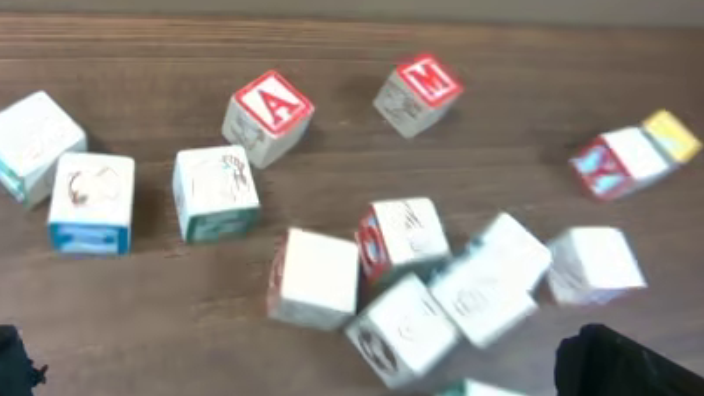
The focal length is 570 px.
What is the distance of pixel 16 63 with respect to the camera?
0.26 m

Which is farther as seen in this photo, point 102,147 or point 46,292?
point 102,147

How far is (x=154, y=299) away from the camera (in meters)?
0.23

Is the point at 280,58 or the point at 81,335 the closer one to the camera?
the point at 81,335

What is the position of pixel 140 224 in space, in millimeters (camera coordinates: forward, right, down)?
(248, -95, 12)

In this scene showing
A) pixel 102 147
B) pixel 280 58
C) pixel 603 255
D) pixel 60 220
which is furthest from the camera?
pixel 280 58

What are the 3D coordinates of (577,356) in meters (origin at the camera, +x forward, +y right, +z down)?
(0.104, 0.039, 0.027)

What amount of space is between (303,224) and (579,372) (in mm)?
186

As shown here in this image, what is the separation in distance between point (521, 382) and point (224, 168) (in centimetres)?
16.9

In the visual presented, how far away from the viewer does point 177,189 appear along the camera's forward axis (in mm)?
245

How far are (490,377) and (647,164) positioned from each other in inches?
6.40

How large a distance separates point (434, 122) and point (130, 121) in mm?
174

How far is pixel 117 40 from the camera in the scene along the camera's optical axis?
0.955 ft

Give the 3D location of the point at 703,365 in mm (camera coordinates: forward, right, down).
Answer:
(320, 184, 88)

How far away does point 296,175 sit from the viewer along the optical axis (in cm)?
28.9

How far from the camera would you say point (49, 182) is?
0.23 metres

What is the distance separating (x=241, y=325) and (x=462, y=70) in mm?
225

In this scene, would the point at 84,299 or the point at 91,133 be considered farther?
the point at 91,133

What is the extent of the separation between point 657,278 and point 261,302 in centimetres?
23.2

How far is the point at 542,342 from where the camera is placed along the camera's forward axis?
29.1 centimetres

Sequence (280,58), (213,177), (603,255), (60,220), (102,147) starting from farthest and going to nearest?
(280,58) > (603,255) > (102,147) > (213,177) > (60,220)

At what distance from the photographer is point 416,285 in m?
0.25

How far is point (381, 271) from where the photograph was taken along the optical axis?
25.8cm
